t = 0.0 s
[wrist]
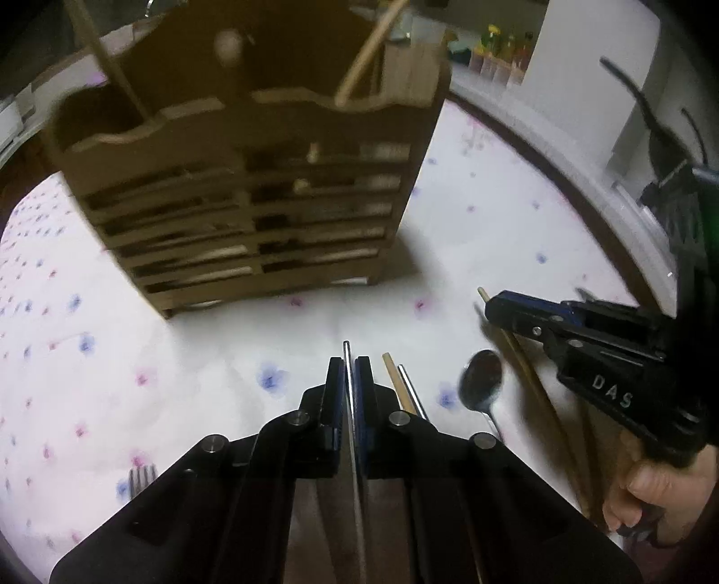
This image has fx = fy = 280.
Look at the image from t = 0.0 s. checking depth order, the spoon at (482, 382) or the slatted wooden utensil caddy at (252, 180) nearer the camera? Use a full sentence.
The slatted wooden utensil caddy is closer to the camera.

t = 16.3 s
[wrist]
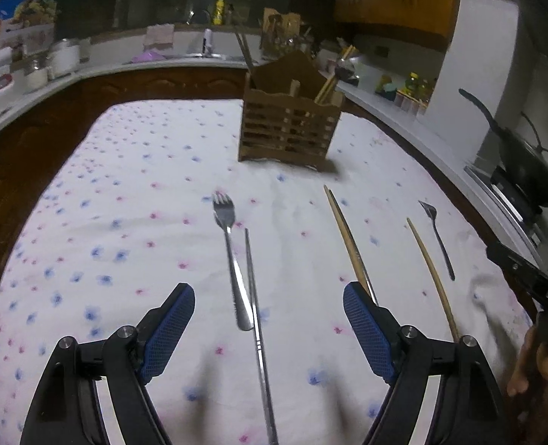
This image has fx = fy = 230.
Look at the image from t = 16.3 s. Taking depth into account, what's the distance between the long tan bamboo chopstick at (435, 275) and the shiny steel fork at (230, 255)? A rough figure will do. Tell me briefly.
Around 0.27m, point to point.

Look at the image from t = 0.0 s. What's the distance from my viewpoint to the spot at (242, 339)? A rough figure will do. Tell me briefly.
0.14m, roughly.

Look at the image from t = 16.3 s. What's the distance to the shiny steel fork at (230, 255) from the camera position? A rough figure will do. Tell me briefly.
The depth is 0.22m.

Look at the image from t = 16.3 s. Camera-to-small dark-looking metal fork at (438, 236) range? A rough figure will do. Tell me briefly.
It's 0.32m away.

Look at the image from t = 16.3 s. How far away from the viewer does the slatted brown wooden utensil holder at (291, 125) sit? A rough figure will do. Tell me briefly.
It's about 0.33m away.

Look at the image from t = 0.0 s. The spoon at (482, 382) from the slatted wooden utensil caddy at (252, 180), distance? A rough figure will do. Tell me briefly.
It's about 0.15m.

